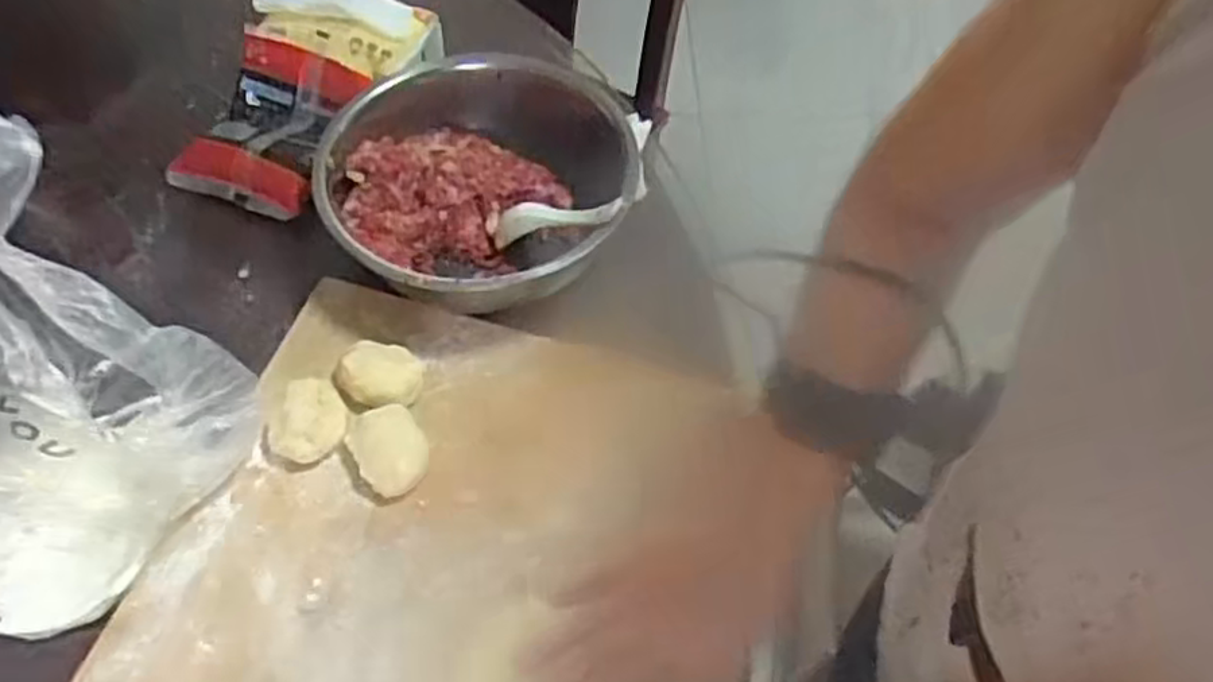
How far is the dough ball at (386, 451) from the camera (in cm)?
56.9
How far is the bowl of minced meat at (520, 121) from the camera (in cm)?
67.7
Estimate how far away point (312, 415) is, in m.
0.553
